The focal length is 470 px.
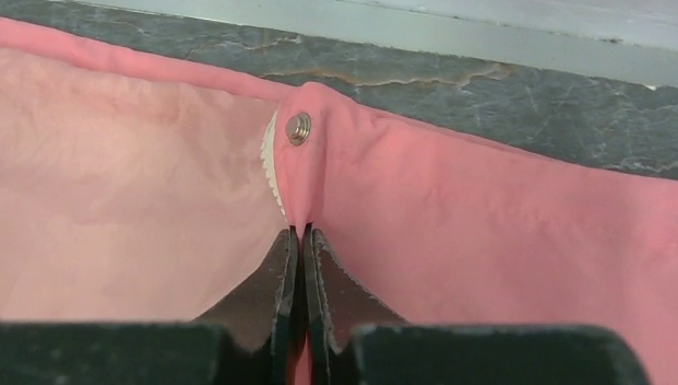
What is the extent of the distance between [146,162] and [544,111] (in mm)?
151

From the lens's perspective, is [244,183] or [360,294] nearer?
[360,294]

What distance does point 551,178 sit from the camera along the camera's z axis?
0.172 meters

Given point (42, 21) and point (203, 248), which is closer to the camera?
point (203, 248)

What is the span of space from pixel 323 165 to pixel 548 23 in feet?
0.411

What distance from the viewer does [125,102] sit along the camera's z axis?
16.4 centimetres

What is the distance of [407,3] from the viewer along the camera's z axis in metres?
0.206

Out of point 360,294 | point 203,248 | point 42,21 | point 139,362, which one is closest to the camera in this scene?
point 139,362

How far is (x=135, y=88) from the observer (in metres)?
0.165

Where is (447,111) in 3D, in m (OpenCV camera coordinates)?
(0.041, -0.031, 0.184)

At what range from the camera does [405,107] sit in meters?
0.182

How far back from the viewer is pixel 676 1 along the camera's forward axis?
0.195 m

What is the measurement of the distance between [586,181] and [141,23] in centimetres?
18.0

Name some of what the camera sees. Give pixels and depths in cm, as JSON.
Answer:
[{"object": "snap", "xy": [298, 128], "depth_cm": 15.7}]

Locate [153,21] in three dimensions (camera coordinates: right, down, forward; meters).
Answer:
(-0.075, -0.069, 0.185)

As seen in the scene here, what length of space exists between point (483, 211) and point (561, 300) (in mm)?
38

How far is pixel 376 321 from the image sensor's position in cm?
8.0

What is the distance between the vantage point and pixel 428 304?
0.515ft
